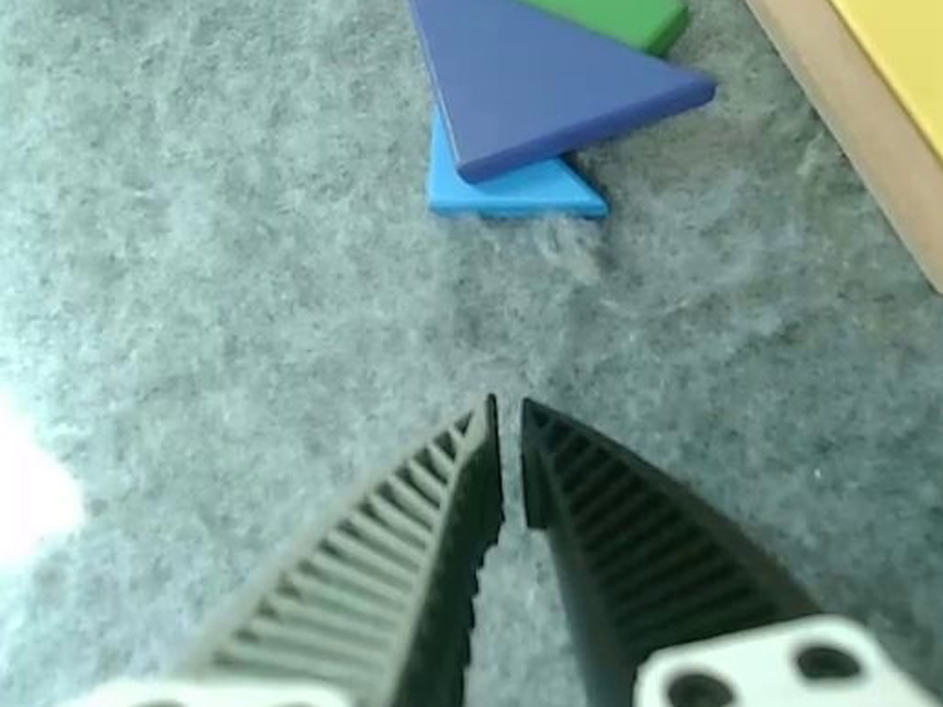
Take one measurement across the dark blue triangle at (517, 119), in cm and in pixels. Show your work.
True size ≈ 2.9 cm
Edges: (495, 176), (559, 19)
Size in the image = √((559 − 495)² + (176 − 19)²) = 170 px
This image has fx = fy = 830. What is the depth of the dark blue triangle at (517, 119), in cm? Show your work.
Depth = focal length × true size / size in the image = 830 × 2.9 / 170 = 14.2 cm
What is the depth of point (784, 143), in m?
0.151
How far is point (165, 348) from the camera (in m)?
0.166
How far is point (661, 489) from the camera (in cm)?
10.4
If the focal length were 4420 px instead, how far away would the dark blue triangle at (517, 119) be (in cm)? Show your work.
Depth = focal length × true size / size in the image = 4420 × 2.9 / 170 = 75.4 cm
